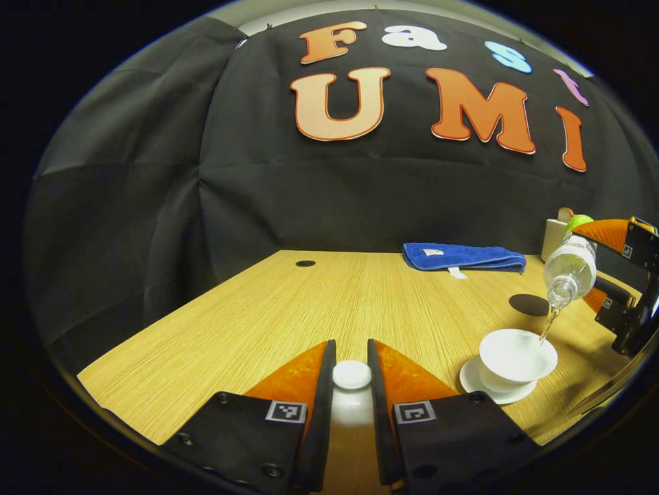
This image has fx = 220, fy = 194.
Along the viewing direction, how far away is the white lid at 351,375? Give it in inches. Answer in a sentence.
Answer:
The camera is separated from the white lid at 351,375 by 3.8 inches.
Pixel 486,361 or pixel 442,360, farther from camera? Answer in a sentence.
Answer:
Out of pixel 486,361 and pixel 442,360, the one further from the camera is pixel 442,360.
camera to pixel 321,119 distance pls
Give it in inches. Tell me briefly.
Answer:
The range from the camera to pixel 321,119 is 22.1 inches.
What's the distance to pixel 221,180 from the camera position? Give it in inches. Answer in a sentence.
Answer:
Seen from the camera, pixel 221,180 lies at a depth of 25.8 inches.
Which of these is closer to the viewer: pixel 293,210 or pixel 473,343? Answer in a sentence.
Answer:
Of the two, pixel 293,210 and pixel 473,343, the one nearest the camera is pixel 473,343.
